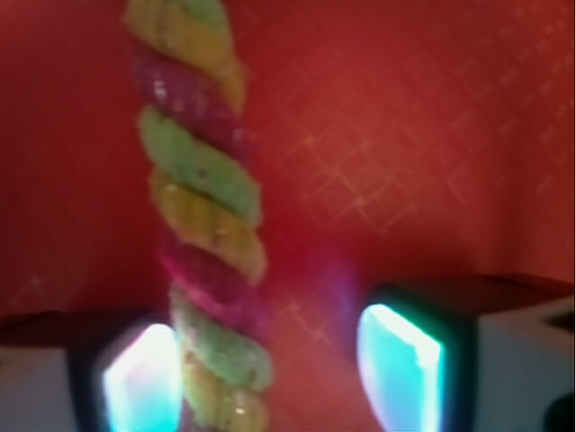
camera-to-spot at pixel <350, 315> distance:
2.7 inches
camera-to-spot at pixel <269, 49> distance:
2.5 inches
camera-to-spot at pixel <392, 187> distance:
2.7 inches
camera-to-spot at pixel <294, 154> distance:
2.6 inches
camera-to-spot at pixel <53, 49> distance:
2.4 inches
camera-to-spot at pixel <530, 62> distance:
2.6 inches
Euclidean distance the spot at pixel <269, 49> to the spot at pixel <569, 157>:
3.1 inches
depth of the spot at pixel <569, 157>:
2.6 inches
